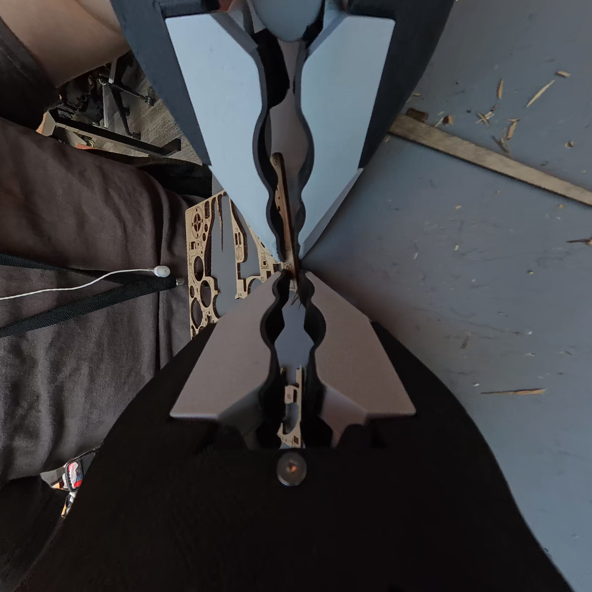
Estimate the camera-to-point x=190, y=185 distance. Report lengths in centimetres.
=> 53.7
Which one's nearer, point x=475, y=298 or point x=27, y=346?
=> point x=475, y=298
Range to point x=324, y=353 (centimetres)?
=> 8.2
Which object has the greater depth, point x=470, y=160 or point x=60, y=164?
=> point x=60, y=164
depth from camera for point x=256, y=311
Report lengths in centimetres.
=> 10.1
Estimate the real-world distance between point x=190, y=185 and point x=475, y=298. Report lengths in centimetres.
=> 58.3
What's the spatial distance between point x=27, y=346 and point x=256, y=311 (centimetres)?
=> 24.6
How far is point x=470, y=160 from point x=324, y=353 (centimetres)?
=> 9.0
